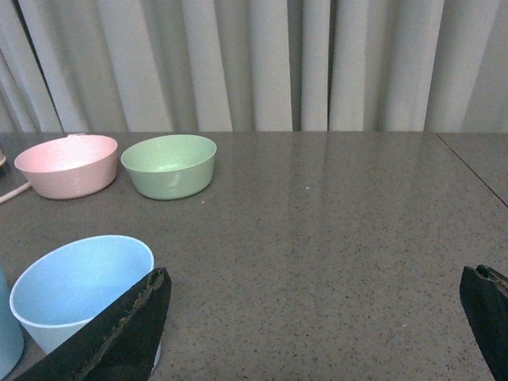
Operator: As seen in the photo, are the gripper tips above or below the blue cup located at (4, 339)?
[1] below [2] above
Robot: [2] above
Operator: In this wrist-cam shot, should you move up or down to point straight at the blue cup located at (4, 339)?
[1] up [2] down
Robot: [2] down
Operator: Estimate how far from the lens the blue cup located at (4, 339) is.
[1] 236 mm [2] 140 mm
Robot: [1] 236 mm
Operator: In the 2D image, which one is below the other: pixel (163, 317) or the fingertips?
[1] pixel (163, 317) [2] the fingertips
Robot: [1] pixel (163, 317)
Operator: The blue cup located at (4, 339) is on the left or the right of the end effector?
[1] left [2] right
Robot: [1] left
